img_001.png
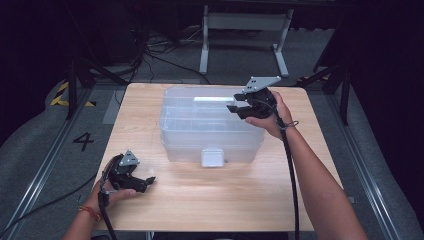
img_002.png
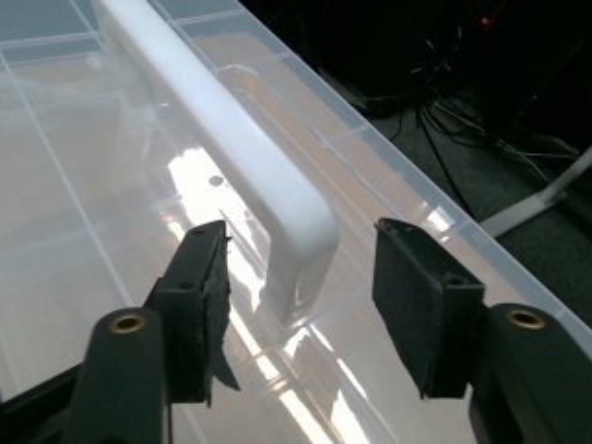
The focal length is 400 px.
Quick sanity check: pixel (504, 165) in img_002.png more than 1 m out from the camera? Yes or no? Yes.
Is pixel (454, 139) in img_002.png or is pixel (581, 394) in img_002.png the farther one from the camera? Probably pixel (454, 139) in img_002.png.
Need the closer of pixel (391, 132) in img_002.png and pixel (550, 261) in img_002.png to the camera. Pixel (550, 261) in img_002.png is closer to the camera.
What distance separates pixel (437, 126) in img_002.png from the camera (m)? It's roughly 1.74 m from the lens.
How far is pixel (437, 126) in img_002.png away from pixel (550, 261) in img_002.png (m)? Roughly 0.68 m in a straight line.
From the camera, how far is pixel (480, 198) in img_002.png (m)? Approximately 1.52 m.
